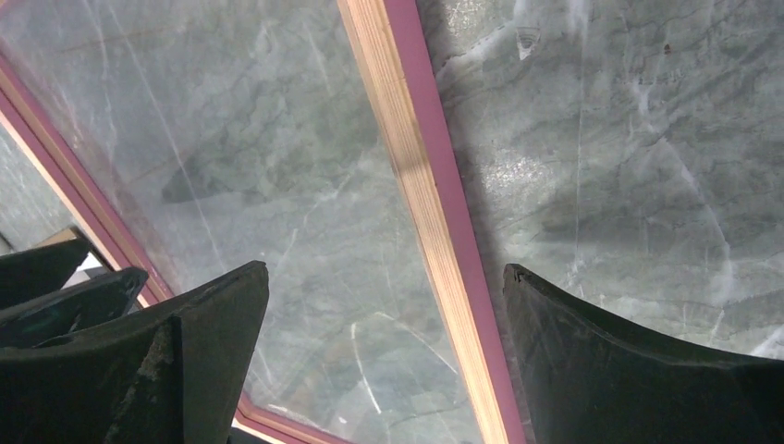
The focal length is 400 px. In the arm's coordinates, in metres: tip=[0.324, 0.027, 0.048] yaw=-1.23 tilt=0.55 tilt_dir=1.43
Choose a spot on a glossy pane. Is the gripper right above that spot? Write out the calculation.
Glossy pane: at (202, 97)
Where the gripper would land: (428, 217)
Offset right in the image: about -0.127 m
Offset up in the image: about 0.034 m
Image right, in the arm's axes = (cos(yaw), sin(yaw)) = (cos(-1.23), sin(-1.23)) = (0.334, -0.942)
Image up, in the arm's axes = (-sin(yaw), cos(yaw)) = (0.942, 0.334)
Move = offset right * image right + offset up * image up = -0.127 * (0.334, -0.942) + 0.034 * (0.942, 0.334) = (-0.010, 0.131) m
New position = tip + move = (0.324, 0.027) + (-0.010, 0.131) = (0.314, 0.158) m
Length of the move = sqrt((-0.010)^2 + 0.131^2) = 0.131 m
Lined up (within 0.02 m)? 0.131 >= 0.02, so no
